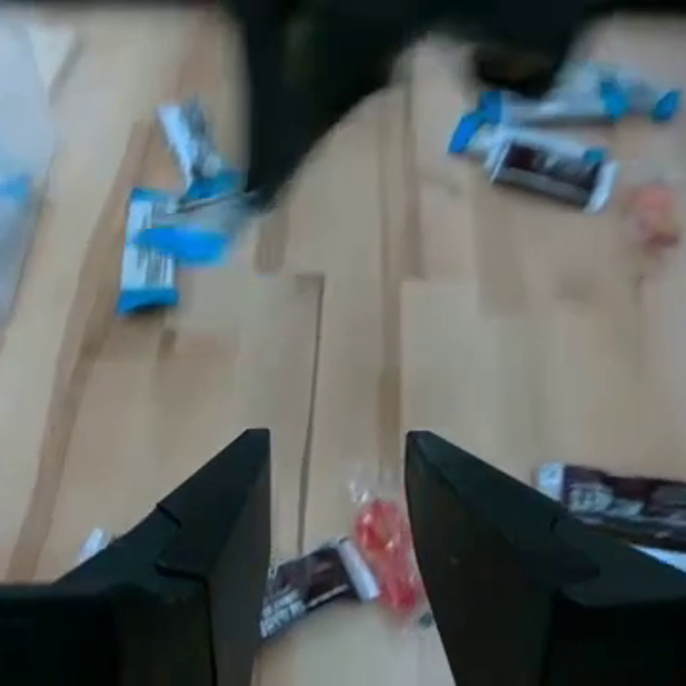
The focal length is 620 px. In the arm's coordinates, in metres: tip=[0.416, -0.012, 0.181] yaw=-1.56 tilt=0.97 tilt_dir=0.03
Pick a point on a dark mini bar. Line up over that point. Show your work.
Dark mini bar: pixel (313, 570)
Where the gripper would land: (322, 644)
Gap right in the picture ≈ -0.004 m
Gap up in the picture ≈ 0.026 m
Picture right, in the arm's axes = (cos(yaw), sin(yaw)) = (cos(-1.56), sin(-1.56)) = (0.011, -1.000)
Picture up, in the arm's axes = (-sin(yaw), cos(yaw)) = (1.000, 0.011)
Move = gap right · picture right + gap up · picture up = -0.004 · (0.011, -1.000) + 0.026 · (1.000, 0.011) = (0.026, 0.004) m
Target = tip + move = (0.416, -0.012) + (0.026, 0.004) = (0.442, -0.008) m
Distance to move = √(0.026² + 0.004²) = 0.026 m
Lined up before the move (within 0.02 m)? 0.026 ≥ 0.02, so no
